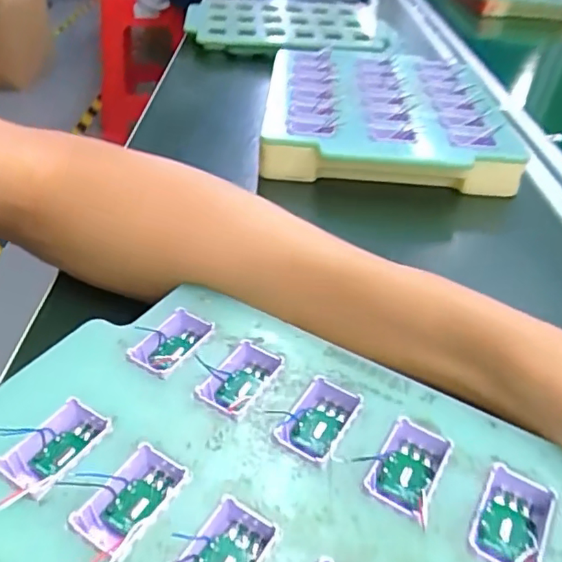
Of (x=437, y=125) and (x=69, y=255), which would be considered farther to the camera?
(x=437, y=125)

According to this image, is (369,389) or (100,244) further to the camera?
(100,244)

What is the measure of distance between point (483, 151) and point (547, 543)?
270mm

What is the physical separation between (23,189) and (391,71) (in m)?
0.35

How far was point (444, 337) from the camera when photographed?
0.20 meters

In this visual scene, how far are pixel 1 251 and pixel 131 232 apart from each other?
1446 millimetres

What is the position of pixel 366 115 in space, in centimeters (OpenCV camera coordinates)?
(6.2, -12.1, 39.3)

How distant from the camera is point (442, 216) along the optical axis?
382mm

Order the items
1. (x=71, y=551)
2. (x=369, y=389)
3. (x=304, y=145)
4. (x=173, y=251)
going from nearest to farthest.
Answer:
(x=71, y=551)
(x=369, y=389)
(x=173, y=251)
(x=304, y=145)

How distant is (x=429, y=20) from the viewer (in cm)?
77.5

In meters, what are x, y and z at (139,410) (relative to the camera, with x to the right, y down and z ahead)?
(-0.048, 0.044, 0.182)

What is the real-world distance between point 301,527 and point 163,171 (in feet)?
0.56

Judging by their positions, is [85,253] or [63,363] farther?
[85,253]

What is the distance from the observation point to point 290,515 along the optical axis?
0.16m

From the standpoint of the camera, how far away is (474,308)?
0.20m

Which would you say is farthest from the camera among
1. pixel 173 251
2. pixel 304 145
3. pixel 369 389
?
pixel 304 145

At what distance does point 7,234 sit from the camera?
0.25 meters

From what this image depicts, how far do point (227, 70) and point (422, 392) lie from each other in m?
0.47

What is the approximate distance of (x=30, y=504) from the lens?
15.4 cm

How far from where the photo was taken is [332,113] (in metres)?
0.39

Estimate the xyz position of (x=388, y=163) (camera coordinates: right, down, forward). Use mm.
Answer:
(71, -77, 355)

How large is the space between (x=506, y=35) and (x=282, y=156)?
27.82 inches

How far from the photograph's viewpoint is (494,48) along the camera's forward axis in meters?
0.90
